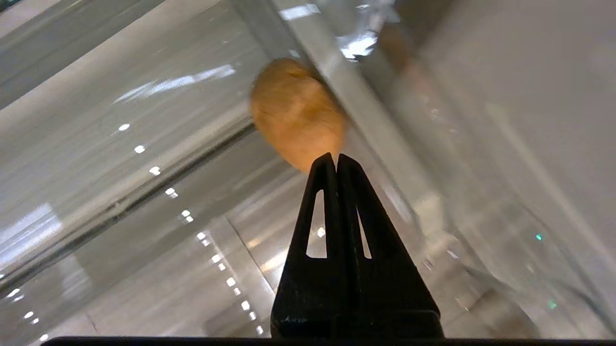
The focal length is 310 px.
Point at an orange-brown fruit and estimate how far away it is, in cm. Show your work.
Pixel: (298, 117)
Endpoints: (268, 142), (325, 89)
Span in pixels = sqrt((325 - 268)**2 + (142 - 89)**2) = 78 px
Real span ~ 5.2 cm
Depth = focal length * real span / span in pixels = 310 * 5.2 / 78 = 20.7 cm
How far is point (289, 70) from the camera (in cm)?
20.8
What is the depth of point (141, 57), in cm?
26.6
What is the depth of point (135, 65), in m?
0.266
